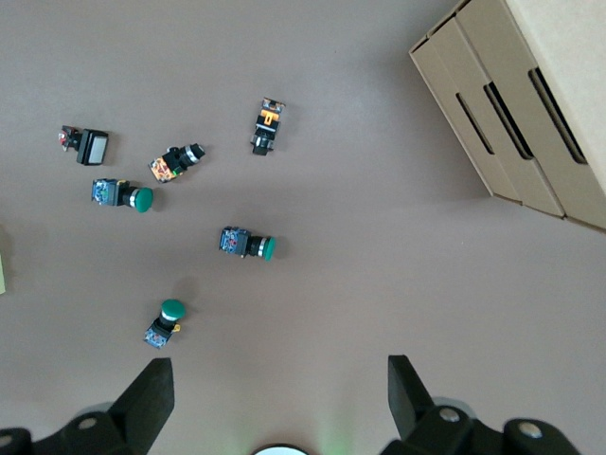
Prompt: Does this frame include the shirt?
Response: no

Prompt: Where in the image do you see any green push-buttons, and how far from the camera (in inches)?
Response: (249, 245), 21.6 inches

